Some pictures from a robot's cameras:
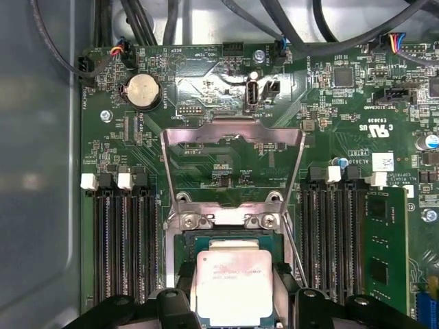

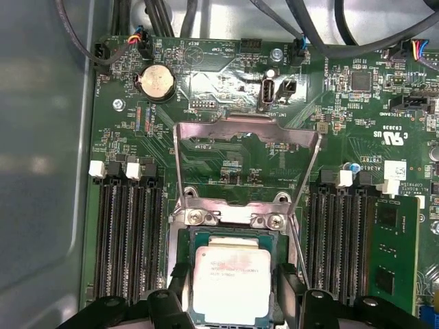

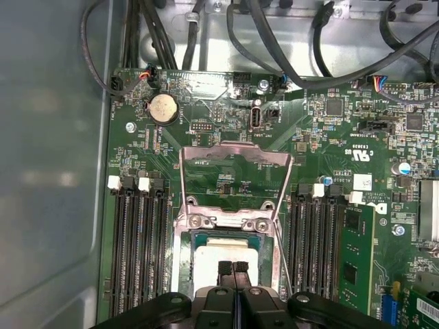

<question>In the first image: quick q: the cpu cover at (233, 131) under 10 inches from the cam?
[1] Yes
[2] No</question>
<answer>[1] Yes</answer>
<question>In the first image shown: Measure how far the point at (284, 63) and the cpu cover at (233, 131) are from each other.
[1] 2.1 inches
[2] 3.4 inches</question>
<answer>[1] 2.1 inches</answer>
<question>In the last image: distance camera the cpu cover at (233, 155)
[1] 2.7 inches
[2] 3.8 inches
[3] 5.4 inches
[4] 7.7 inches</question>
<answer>[4] 7.7 inches</answer>
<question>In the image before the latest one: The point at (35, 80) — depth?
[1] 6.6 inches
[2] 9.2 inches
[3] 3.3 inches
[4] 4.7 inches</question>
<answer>[4] 4.7 inches</answer>
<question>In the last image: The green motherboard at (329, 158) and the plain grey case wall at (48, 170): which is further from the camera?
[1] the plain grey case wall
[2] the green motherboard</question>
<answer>[2] the green motherboard</answer>
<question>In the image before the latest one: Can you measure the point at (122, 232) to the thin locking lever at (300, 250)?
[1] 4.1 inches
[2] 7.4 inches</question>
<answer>[1] 4.1 inches</answer>
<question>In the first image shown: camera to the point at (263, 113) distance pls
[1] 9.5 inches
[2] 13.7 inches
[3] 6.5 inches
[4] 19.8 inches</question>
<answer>[3] 6.5 inches</answer>
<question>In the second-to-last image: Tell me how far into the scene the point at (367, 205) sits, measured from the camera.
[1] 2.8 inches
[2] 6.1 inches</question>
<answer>[2] 6.1 inches</answer>
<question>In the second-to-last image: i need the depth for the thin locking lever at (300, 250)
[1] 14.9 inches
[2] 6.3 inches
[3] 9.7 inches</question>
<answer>[2] 6.3 inches</answer>
